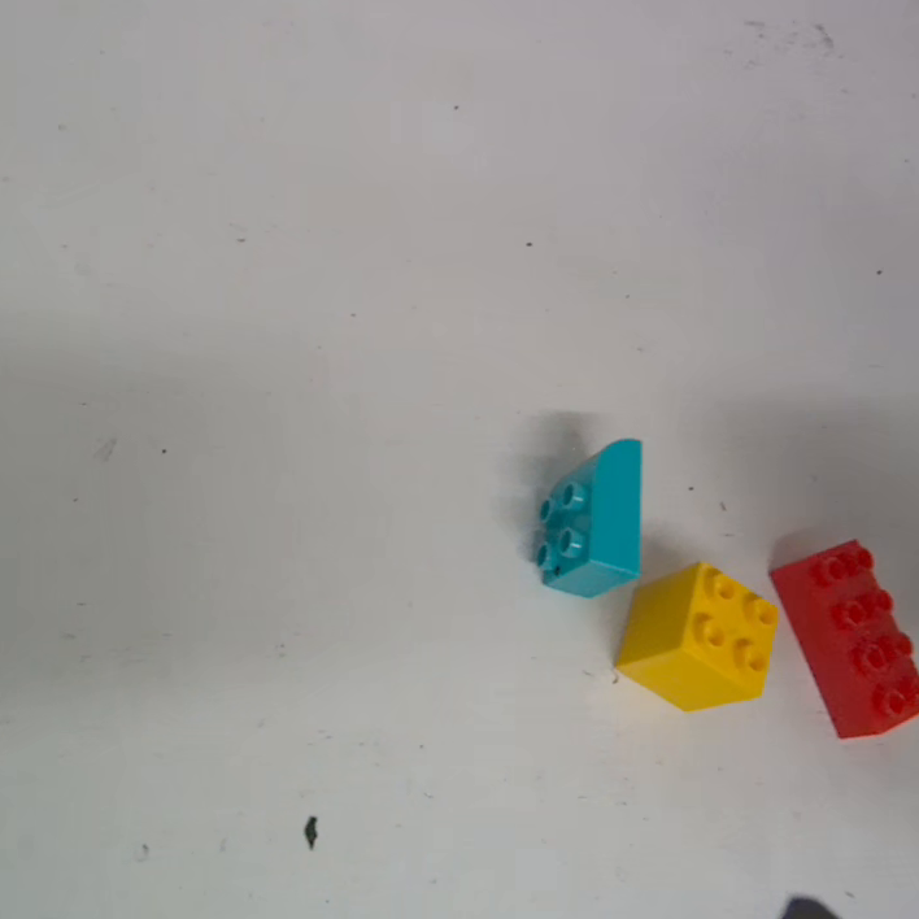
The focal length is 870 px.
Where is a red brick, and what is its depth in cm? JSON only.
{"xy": [853, 636], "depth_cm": 33.2}
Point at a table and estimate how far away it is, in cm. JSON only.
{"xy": [88, 292], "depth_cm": 29.6}
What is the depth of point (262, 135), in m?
0.34
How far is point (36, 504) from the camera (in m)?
0.27
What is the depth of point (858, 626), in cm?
32.8
